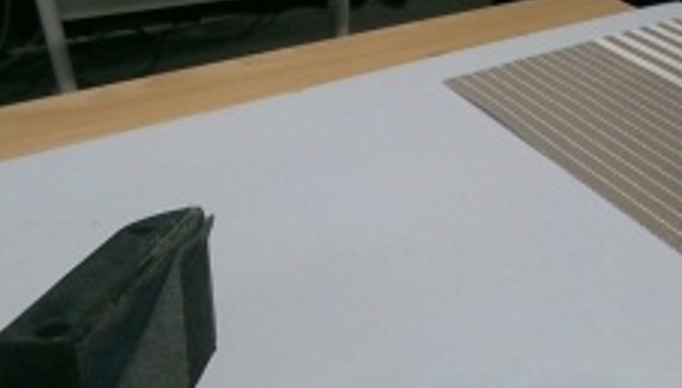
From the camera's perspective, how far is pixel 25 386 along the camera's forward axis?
67 mm

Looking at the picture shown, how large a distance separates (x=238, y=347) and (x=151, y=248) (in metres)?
0.19

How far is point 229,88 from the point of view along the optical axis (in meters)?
0.46

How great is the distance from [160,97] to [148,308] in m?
0.39

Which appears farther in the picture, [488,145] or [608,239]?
[488,145]

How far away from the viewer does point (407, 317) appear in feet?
0.91

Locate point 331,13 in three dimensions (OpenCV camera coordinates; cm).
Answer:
(-2.0, -49.3, 181.7)

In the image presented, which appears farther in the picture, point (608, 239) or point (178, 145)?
point (178, 145)

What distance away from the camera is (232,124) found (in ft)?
1.30

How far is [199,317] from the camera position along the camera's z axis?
95 mm

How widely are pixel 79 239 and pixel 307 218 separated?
0.11 meters

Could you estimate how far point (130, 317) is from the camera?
3.01 inches

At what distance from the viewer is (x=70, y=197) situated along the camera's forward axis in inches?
13.29

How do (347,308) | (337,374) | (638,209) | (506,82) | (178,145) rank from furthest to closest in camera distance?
1. (506,82)
2. (178,145)
3. (638,209)
4. (347,308)
5. (337,374)

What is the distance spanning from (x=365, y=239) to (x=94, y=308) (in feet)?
0.81

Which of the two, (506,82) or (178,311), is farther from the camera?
(506,82)

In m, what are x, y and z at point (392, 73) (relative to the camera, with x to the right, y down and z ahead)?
(0.036, -0.083, 0.453)

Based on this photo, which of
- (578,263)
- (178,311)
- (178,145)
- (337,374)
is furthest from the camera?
(178,145)

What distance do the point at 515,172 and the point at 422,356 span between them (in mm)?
144

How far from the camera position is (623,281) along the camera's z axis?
0.971 feet

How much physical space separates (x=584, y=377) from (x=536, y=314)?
0.118ft

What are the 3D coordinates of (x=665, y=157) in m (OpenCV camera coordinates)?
(0.195, -0.022, 0.377)

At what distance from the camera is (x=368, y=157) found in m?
0.37
